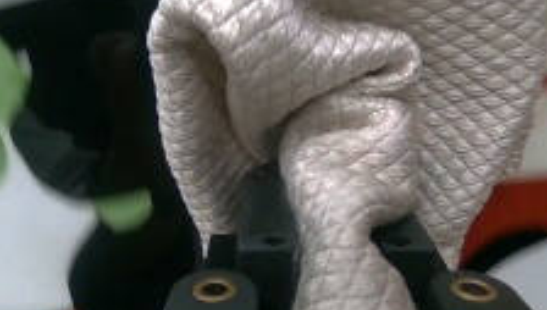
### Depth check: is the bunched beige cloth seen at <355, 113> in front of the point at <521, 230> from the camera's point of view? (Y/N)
Y

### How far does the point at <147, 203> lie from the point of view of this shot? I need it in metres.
0.113

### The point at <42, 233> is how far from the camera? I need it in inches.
4.4

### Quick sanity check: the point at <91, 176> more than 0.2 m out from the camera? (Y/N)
N

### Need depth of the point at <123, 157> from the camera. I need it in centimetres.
10.9

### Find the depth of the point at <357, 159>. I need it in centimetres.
8.9

